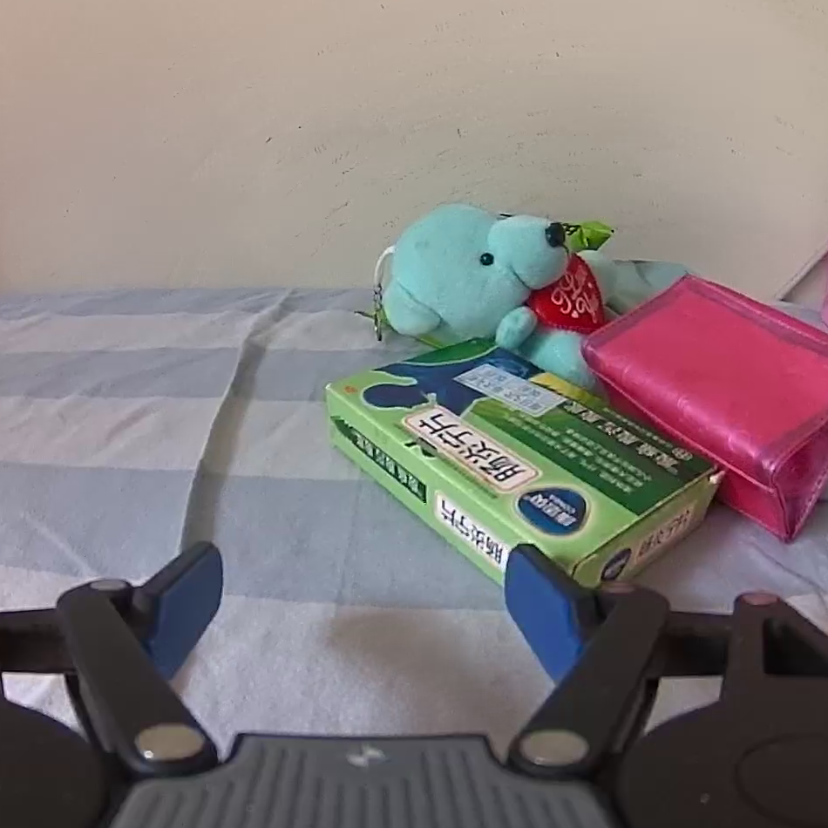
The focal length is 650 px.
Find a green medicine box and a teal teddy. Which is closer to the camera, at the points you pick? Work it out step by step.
Green medicine box: at (500, 454), depth ≈ 20.4 cm
Teal teddy: at (466, 269), depth ≈ 27.8 cm
Comparison: 20.4 < 27.8
Closer: green medicine box
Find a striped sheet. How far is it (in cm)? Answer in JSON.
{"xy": [16, 446], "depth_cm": 27.3}
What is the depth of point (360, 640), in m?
0.176
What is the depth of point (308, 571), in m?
0.201
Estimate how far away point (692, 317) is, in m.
0.230
